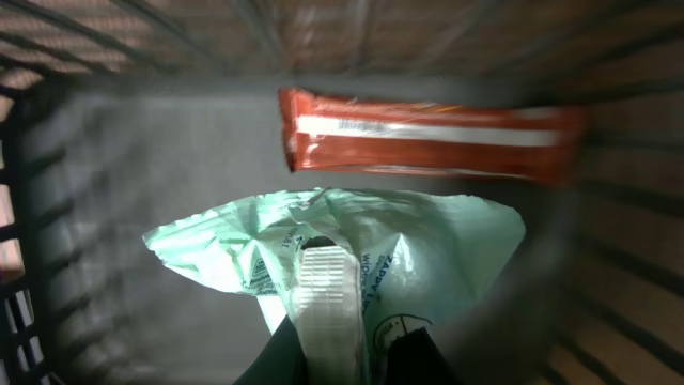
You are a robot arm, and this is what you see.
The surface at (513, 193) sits 0.241 metres from the camera.
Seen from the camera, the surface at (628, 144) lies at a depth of 0.189 metres.
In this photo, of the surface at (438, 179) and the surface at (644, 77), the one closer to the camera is the surface at (644, 77).
